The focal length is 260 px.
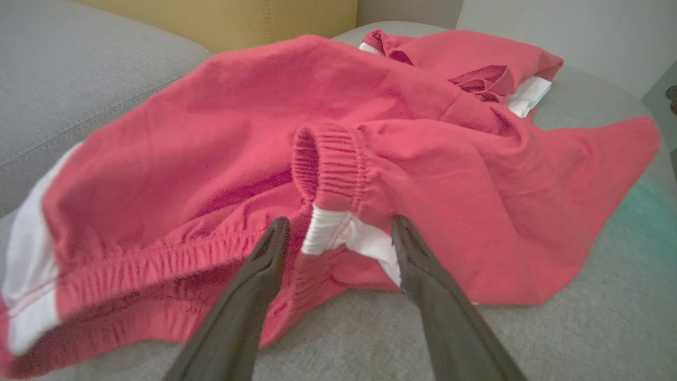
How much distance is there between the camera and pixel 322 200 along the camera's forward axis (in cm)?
9.2

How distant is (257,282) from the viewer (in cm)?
7.4

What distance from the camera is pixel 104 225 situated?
0.336 ft

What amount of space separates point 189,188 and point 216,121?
0.039 metres

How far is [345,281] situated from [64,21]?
0.799 metres

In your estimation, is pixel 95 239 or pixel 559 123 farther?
pixel 559 123

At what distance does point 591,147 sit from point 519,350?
13.3 centimetres

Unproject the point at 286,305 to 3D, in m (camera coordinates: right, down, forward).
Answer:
(-0.021, 0.043, 0.108)

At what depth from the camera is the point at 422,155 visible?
11.1 centimetres

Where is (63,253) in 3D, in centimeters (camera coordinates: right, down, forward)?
(-10.2, 1.9, 9.0)

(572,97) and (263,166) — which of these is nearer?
(263,166)

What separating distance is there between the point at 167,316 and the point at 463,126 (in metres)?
0.168

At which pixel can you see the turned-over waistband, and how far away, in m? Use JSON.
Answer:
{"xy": [328, 159], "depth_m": 0.095}

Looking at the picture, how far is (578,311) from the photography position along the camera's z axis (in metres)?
0.139

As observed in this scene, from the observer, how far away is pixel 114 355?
113 mm

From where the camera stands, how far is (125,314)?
10.5 cm

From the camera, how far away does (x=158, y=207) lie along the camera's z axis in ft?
0.394

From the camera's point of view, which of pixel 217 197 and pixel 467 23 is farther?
pixel 467 23
